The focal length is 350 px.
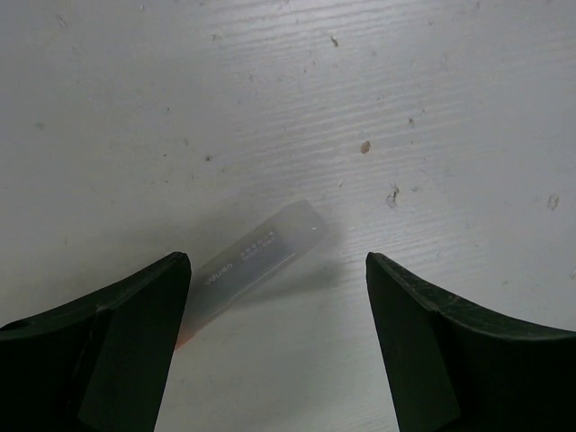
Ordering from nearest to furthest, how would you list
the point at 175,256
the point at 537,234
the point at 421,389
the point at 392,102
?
1. the point at 421,389
2. the point at 175,256
3. the point at 392,102
4. the point at 537,234

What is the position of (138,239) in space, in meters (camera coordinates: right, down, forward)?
(-0.067, 0.008, 0.155)

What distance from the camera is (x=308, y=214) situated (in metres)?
0.165

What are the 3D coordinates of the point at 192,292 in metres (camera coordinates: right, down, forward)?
(-0.046, 0.033, 0.164)

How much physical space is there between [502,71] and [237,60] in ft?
0.406

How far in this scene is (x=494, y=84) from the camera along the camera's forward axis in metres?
0.165

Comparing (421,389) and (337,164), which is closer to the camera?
(421,389)

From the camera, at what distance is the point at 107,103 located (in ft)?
0.464

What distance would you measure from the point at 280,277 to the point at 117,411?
0.092 meters

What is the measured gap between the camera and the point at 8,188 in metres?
0.142

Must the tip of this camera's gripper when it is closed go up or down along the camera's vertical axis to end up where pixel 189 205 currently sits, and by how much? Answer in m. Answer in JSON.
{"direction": "up", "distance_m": 0.023}

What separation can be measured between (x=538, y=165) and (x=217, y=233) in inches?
6.47

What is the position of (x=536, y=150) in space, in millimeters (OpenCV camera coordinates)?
(124, -36, 176)

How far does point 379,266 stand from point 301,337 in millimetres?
72

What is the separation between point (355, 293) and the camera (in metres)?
0.177

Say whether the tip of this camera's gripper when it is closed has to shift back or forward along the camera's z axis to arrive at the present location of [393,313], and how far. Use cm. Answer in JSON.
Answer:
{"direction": "back", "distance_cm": 4.1}

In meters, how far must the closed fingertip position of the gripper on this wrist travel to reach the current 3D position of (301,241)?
0.022

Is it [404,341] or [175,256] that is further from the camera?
[175,256]

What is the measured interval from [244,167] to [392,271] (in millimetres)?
78

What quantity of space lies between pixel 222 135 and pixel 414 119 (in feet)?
0.289

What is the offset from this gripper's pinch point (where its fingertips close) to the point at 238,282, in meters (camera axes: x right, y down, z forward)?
(-0.018, 0.013, 0.017)

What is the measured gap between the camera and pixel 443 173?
0.561 ft

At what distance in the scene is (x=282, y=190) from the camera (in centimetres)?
16.0

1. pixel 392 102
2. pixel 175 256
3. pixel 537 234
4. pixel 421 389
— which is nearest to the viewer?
pixel 421 389

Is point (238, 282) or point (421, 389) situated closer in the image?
point (421, 389)

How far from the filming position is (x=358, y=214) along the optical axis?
0.169 meters

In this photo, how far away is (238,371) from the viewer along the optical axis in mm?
176
